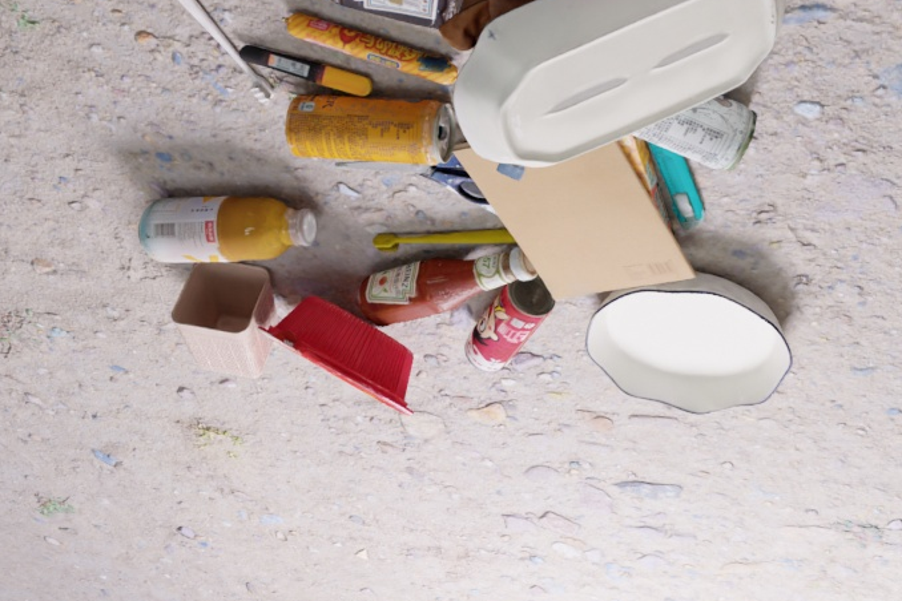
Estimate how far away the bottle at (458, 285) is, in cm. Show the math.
Edge pixels: (357, 304), (529, 261)
Actual span ≈ 18.0 cm
Span in pixels = sqrt((529 - 357)^2 + (304 - 261)^2) = 177 px
Focal length ≈ 1220 px
Depth = focal length * actual span / span in pixels = 1220 * 18.0 / 177 = 124.1 cm
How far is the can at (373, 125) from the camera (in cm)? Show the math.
Edge pixels: (284, 127), (463, 138)
Actual span ≈ 16.1 cm
Span in pixels = sqrt((463 - 284)^2 + (138 - 127)^2) = 179 px
Depth = focal length * actual span / span in pixels = 1220 * 16.1 / 179 = 109.7 cm
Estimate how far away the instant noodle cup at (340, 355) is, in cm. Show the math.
Edge pixels: (267, 329), (411, 411)
Actual span ≈ 18.0 cm
Span in pixels = sqrt((411 - 267)^2 + (411 - 329)^2) = 166 px
Depth = focal length * actual span / span in pixels = 1220 * 18.0 / 166 = 132.3 cm
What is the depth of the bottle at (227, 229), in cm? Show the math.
Edge pixels: (137, 231), (316, 227)
Actual span ≈ 18.3 cm
Span in pixels = sqrt((316 - 137)^2 + (231 - 227)^2) = 179 px
Depth = focal length * actual span / span in pixels = 1220 * 18.3 / 179 = 124.7 cm
